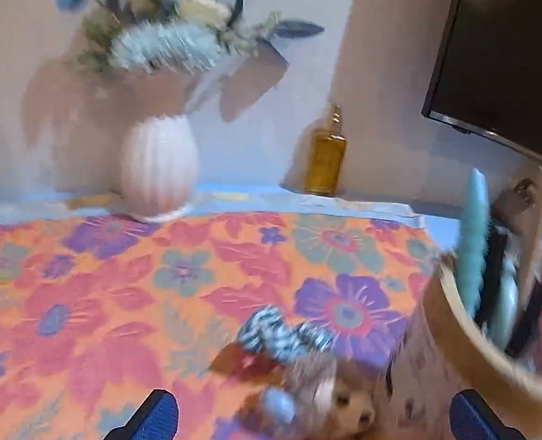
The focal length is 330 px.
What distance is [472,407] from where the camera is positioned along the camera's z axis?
0.238ft

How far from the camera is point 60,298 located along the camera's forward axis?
25.1 cm

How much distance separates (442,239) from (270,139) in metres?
0.285

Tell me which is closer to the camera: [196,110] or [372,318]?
[372,318]

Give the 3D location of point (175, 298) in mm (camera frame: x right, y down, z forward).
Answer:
(-83, 64, 267)

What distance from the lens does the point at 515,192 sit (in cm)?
51.3

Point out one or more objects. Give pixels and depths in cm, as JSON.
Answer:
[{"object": "basket", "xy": [473, 347], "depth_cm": 10.2}, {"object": "plush toy", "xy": [334, 390], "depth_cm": 15.4}]

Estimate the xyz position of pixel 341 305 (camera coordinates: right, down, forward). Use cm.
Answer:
(6.3, 7.6, 28.2)

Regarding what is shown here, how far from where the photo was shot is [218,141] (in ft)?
1.475

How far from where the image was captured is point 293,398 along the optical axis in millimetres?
160

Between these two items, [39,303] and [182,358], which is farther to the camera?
[39,303]

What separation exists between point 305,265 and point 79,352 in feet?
0.730

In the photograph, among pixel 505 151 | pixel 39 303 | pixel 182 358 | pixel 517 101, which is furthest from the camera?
pixel 505 151

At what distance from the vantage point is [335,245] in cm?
35.5

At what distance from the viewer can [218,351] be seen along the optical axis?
0.742 feet

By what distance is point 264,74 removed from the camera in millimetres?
408

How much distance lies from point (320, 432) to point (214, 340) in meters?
0.112

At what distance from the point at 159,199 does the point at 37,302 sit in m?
0.162
